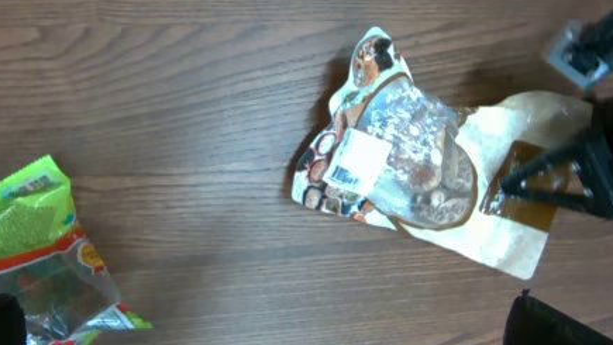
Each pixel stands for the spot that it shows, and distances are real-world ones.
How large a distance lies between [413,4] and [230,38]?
0.172 metres

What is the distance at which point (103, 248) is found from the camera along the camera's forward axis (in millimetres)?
353

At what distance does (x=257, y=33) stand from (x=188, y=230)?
0.580 feet

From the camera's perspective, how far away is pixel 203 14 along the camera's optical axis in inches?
14.83

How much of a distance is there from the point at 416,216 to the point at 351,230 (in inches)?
2.18

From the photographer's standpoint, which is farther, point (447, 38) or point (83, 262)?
point (447, 38)

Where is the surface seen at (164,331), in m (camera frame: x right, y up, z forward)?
(-0.116, -0.129, 0.364)

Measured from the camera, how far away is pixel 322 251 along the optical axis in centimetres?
39.9

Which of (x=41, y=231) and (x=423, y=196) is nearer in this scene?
(x=41, y=231)

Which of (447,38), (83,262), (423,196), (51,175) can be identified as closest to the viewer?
(51,175)

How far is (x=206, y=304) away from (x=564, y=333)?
0.330 meters

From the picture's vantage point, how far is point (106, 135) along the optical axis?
0.355 meters

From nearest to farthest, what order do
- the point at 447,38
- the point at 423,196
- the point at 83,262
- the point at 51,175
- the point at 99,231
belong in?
the point at 51,175 → the point at 83,262 → the point at 99,231 → the point at 423,196 → the point at 447,38

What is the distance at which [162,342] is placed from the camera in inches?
14.31

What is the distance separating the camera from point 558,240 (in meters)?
0.457

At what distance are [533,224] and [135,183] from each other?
1.099 ft

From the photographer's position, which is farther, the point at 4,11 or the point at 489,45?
the point at 489,45

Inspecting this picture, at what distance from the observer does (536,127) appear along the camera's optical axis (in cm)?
39.7

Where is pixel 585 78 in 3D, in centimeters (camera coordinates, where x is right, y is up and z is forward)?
(19.3, 6.6, 33.7)

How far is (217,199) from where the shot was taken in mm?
376

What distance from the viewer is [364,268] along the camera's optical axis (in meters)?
0.408

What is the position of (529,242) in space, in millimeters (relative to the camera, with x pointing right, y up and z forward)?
(189, -60, 413)

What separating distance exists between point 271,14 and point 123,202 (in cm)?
20.2
